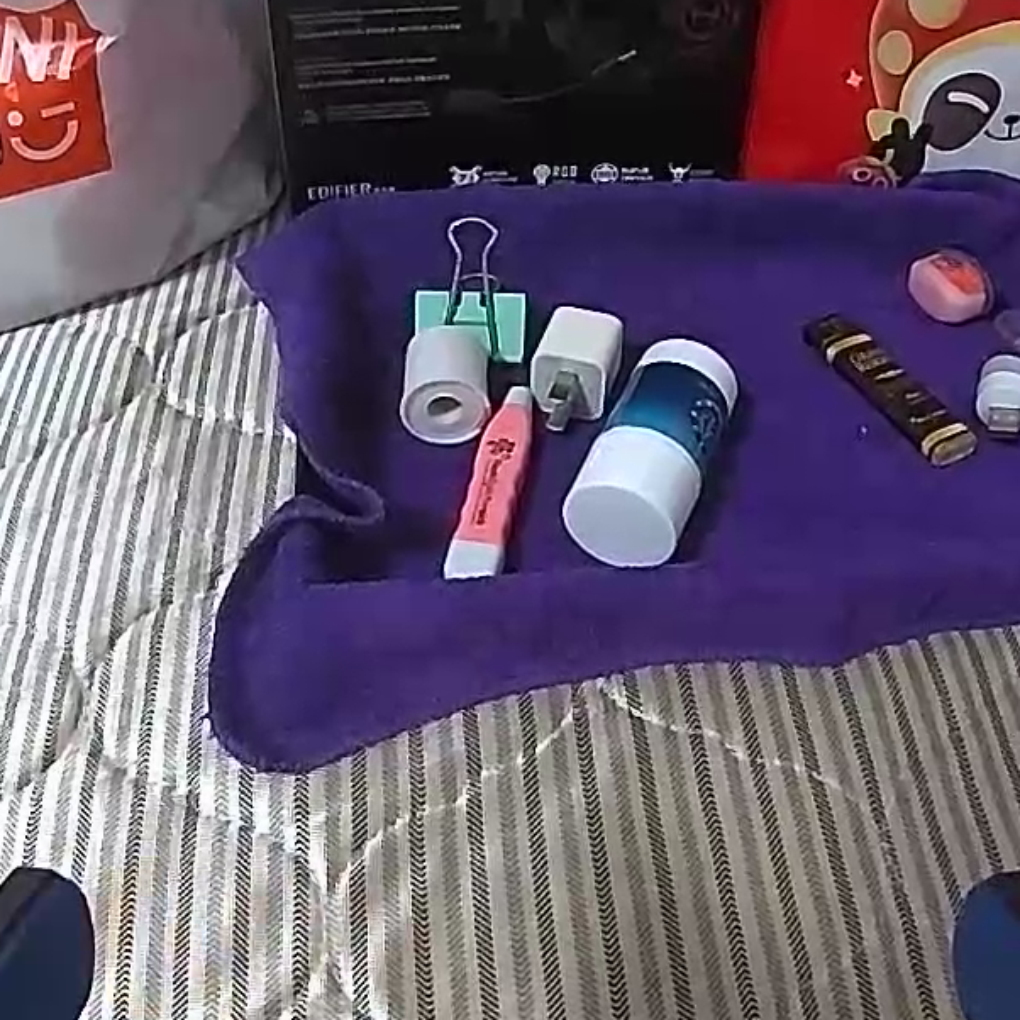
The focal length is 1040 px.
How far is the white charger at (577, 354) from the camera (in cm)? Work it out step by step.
Real size ≈ 4.5 cm
Endpoints: (553, 429), (593, 310)
Apparent size = √((593 - 553)² + (429 - 310)²) = 126 px
Distance from the camera = focal length · real size / apparent size = 1040 · 4.5 / 126 = 37.1 cm
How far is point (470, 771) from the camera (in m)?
0.281
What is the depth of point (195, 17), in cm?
34.4
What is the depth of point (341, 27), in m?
0.380
